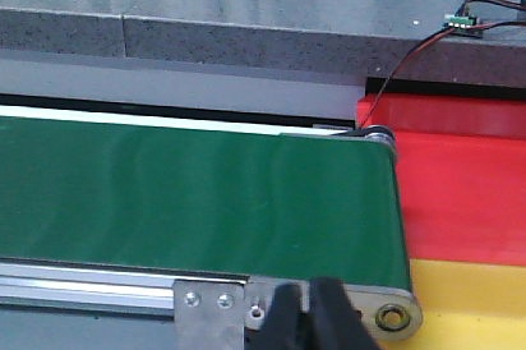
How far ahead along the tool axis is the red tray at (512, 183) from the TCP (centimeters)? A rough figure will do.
38 centimeters.

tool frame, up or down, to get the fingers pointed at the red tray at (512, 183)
Down.

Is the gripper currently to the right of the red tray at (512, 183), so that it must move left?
No.

